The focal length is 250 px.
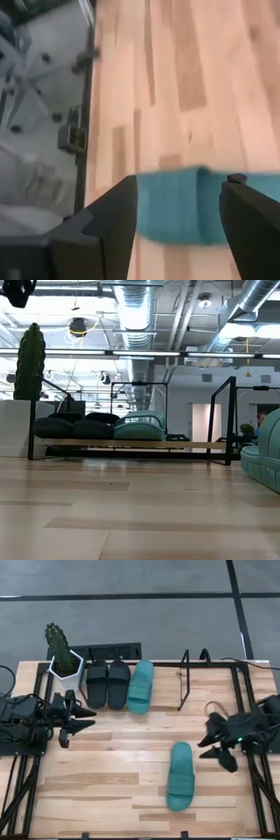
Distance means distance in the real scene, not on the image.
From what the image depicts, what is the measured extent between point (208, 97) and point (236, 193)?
0.354 metres

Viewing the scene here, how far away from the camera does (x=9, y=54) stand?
1.401m

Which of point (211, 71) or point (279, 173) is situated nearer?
point (279, 173)

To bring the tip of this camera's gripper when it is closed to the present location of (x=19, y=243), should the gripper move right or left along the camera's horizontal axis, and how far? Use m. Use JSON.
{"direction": "left", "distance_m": 0.033}

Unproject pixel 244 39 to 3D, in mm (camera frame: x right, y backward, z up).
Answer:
(181, -425, 174)

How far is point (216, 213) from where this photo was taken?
1.026 feet

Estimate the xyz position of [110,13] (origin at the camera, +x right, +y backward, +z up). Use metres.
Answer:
(-0.072, -0.612, 0.306)

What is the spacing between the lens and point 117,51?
1.812ft

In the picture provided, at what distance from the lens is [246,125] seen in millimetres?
370

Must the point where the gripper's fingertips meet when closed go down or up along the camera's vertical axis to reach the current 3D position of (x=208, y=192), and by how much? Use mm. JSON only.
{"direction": "down", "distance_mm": 50}

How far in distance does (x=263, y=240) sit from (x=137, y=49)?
0.513 m

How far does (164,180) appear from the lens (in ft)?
1.106

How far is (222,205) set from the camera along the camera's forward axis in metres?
0.095

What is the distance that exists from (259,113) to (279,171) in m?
0.092

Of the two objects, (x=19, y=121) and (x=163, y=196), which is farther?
(x=19, y=121)

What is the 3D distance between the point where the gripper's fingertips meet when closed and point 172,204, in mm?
218

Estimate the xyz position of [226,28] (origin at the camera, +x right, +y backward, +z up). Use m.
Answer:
(0.159, -0.450, 0.204)

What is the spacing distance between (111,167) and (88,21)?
15.47 inches

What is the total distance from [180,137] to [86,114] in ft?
0.696

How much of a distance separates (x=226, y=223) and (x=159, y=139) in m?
0.337

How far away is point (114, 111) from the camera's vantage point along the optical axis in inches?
19.39

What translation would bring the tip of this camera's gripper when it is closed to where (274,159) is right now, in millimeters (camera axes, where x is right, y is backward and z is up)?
(170, -227, -8)

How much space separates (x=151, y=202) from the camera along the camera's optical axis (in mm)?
335

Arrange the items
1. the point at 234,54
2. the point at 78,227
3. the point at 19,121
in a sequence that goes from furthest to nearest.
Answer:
the point at 19,121
the point at 234,54
the point at 78,227

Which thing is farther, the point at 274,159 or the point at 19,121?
the point at 19,121

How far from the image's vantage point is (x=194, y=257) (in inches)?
13.29

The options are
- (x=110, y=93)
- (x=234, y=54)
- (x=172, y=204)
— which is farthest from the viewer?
(x=110, y=93)
